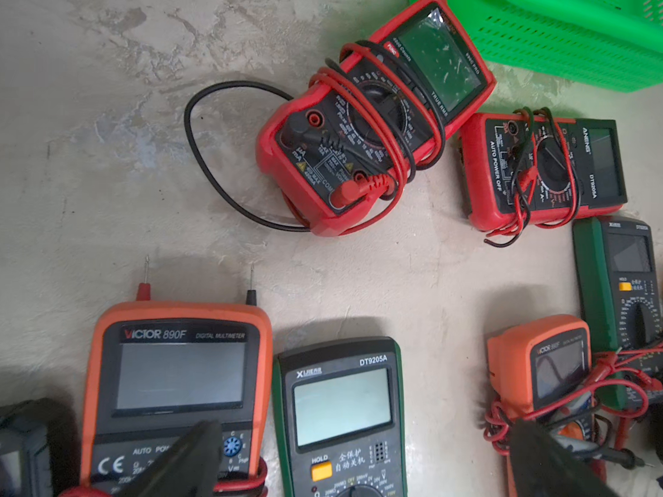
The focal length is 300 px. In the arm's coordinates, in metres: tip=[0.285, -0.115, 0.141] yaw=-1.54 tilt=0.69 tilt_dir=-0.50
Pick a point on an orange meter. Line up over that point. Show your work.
Orange meter: pixel (180, 360)
Where the gripper would land: (307, 371)
Offset right in the picture ≈ -0.065 m
Offset up in the picture ≈ 0.013 m
Picture right, in the arm's axes = (cos(yaw), sin(yaw)) = (cos(-1.54), sin(-1.54)) = (0.031, -1.000)
Picture up, in the arm's axes = (-sin(yaw), cos(yaw)) = (1.000, 0.031)
Move = offset right × picture right + offset up × picture up = -0.065 × (0.031, -1.000) + 0.013 × (1.000, 0.031) = (0.011, 0.065) m
Target = tip + move = (0.285, -0.115) + (0.011, 0.065) = (0.296, -0.050) m
Length of the move = √(0.011² + 0.065²) = 0.066 m
Lined up already (within 0.02 m)? 0.066 ≥ 0.02, so no
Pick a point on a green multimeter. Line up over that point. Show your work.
Green multimeter: pixel (338, 381)
Where the gripper would land: (307, 371)
Offset right in the picture ≈ 0.020 m
Offset up in the picture ≈ -0.009 m
Picture right, in the arm's axes = (cos(yaw), sin(yaw)) = (cos(-1.54), sin(-1.54)) = (0.031, -1.000)
Picture up, in the arm's axes = (-sin(yaw), cos(yaw)) = (1.000, 0.031)
Move = offset right × picture right + offset up × picture up = 0.020 × (0.031, -1.000) + (-0.009) × (1.000, 0.031) = (-0.008, -0.020) m
Target = tip + move = (0.285, -0.115) + (-0.008, -0.020) = (0.277, -0.135) m
Length of the move = √((-0.008)² + (-0.020)²) = 0.022 m
Lined up already (within 0.02 m)? 0.022 ≥ 0.02, so no
